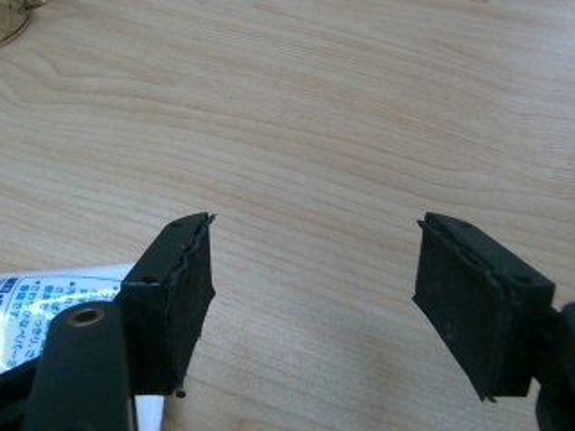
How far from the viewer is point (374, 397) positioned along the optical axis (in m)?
0.12

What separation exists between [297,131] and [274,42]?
0.08m

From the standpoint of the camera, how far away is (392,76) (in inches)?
8.34

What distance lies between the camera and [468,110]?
0.643 feet

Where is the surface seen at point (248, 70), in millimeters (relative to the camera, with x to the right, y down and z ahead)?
(-22, -80, 216)

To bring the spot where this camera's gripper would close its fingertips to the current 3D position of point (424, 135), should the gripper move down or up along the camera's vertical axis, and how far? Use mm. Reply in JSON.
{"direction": "up", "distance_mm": 45}

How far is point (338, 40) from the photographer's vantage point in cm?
23.2

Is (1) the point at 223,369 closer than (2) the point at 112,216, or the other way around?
(1) the point at 223,369

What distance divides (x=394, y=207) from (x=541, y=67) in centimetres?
13.4

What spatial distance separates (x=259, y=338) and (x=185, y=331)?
56 mm

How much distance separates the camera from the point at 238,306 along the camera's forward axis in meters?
0.14

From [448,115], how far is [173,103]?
14.0 centimetres

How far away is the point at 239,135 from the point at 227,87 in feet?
0.12

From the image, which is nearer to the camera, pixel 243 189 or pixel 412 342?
pixel 412 342

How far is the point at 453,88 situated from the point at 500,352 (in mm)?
170

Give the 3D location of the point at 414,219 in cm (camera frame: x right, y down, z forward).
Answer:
(5.2, 0.2, 16.0)

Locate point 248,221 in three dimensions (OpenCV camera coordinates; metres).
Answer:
(-0.016, 0.003, 0.161)

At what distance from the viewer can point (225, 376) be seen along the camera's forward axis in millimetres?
127

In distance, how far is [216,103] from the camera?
0.20 m

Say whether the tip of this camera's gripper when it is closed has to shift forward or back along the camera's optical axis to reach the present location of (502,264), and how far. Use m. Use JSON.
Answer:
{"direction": "back", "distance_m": 0.039}

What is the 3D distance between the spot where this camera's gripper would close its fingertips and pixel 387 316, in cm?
4.8

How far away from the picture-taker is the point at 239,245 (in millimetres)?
155

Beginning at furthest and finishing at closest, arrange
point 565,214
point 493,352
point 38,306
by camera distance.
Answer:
point 565,214
point 38,306
point 493,352

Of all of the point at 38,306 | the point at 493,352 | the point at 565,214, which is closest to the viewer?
the point at 493,352

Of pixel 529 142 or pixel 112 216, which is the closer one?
pixel 112 216

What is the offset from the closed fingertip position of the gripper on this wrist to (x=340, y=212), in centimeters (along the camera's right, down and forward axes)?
(1.5, -0.8, 5.0)

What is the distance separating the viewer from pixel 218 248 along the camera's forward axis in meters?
0.15
